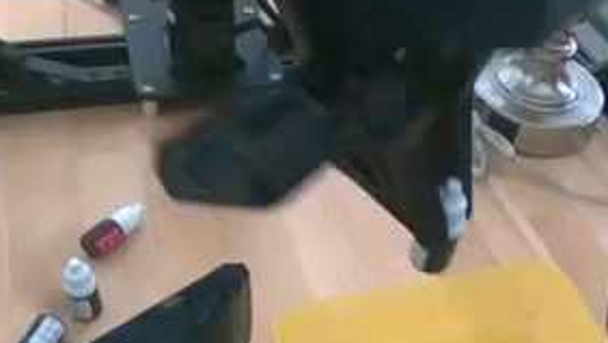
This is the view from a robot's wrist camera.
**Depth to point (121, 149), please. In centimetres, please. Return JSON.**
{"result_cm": 56.5}

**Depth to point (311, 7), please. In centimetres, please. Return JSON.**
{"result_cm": 23.1}

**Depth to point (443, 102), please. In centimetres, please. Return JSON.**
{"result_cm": 24.3}

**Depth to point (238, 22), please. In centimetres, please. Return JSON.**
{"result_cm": 62.9}

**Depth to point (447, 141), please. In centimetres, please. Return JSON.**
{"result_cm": 26.7}

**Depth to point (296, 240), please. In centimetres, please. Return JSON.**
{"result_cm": 51.2}

